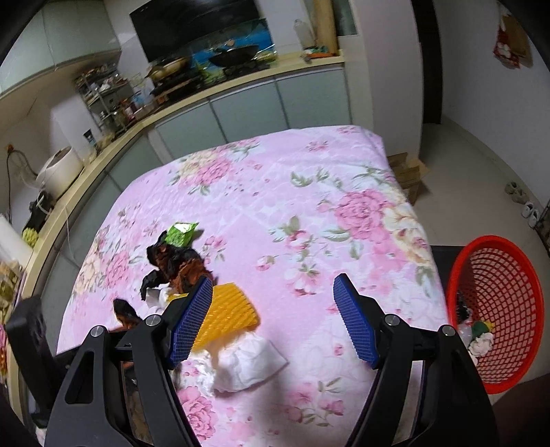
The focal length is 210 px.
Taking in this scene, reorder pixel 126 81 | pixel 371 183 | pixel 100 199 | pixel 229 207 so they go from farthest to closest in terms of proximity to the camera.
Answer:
pixel 126 81 → pixel 100 199 → pixel 229 207 → pixel 371 183

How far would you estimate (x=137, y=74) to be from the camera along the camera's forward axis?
108.3 centimetres

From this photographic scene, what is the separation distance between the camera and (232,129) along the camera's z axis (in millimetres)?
1090

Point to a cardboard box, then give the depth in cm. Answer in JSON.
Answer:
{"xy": [409, 172], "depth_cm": 87.6}

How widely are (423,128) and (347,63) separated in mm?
1324

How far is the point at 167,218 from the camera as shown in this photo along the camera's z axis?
354 mm

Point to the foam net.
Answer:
(230, 309)

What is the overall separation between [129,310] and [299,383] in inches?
6.90

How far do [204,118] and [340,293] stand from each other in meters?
1.18

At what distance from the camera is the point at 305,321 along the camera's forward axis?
183 mm

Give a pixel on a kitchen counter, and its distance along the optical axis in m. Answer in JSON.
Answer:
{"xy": [204, 92], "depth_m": 0.916}

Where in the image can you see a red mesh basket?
(516, 275)

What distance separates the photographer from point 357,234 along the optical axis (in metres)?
0.23

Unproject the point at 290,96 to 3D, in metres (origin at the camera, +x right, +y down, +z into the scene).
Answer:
(0.090, -0.685, 0.974)

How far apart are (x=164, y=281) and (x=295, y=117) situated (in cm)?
110.8

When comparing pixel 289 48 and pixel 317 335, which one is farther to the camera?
pixel 289 48

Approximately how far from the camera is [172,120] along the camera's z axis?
99.4 centimetres

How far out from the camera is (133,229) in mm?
366

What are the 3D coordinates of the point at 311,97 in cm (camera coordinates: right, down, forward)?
(20.9, -69.5, 98.0)

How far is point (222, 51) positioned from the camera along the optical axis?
0.82 meters
